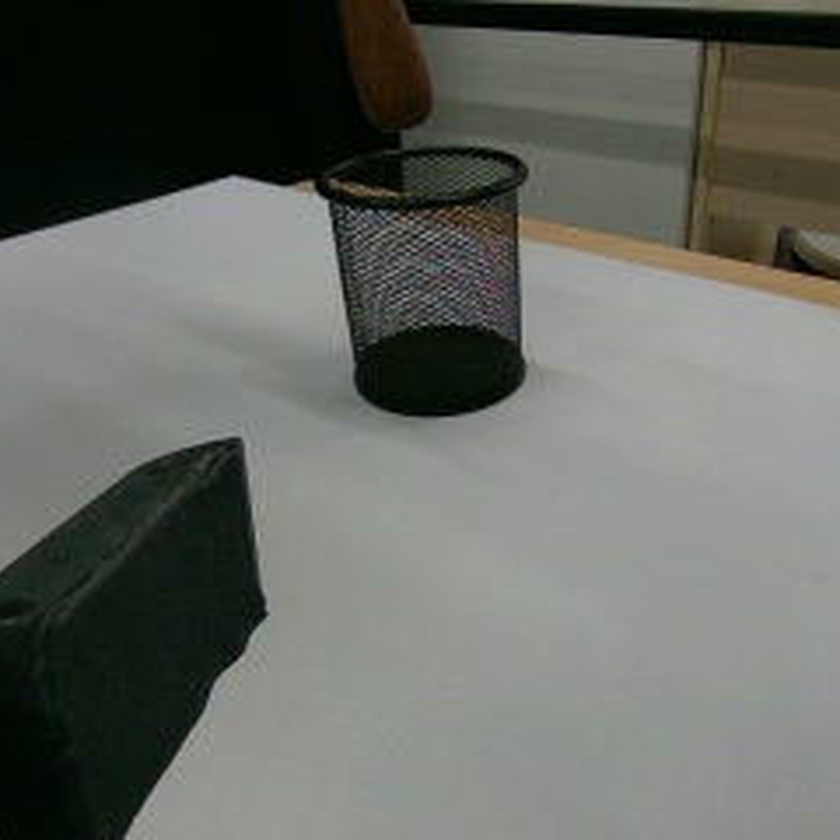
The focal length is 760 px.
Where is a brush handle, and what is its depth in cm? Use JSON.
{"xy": [390, 68], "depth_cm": 28.9}
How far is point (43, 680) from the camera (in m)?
0.056
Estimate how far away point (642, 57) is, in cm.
144.5
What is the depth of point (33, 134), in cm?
101.1
